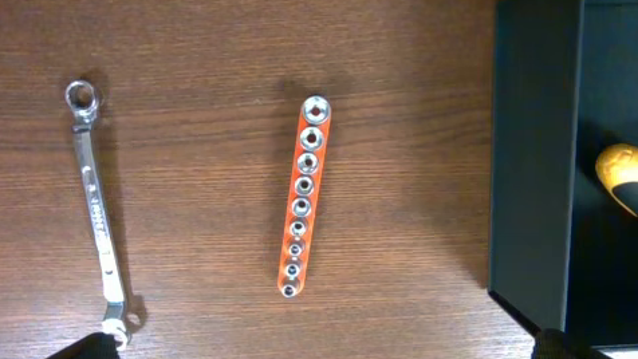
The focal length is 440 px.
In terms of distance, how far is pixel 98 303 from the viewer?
278 millimetres

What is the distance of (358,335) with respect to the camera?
27.9 cm

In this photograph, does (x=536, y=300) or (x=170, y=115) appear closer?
(x=536, y=300)

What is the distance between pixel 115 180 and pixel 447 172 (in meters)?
0.205

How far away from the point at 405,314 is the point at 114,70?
0.771 feet

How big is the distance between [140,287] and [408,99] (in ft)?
0.675

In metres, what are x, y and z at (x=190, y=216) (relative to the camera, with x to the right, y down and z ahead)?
(-0.080, 0.023, 0.273)

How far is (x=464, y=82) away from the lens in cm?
26.4

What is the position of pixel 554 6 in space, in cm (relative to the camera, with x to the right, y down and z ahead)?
(11.0, -8.1, 20.3)

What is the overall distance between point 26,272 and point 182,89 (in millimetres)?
155

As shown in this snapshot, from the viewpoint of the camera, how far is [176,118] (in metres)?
0.268

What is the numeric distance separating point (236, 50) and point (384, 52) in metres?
0.088

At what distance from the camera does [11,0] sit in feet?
0.862

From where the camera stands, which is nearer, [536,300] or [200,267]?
[536,300]

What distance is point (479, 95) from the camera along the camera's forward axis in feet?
0.869

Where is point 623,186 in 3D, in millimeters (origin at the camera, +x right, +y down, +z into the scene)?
(174, 4, 242)

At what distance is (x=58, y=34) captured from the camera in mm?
264

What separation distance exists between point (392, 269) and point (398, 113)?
0.098m

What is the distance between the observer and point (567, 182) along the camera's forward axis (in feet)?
0.613

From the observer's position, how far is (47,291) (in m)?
0.278

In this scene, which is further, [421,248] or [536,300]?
[421,248]
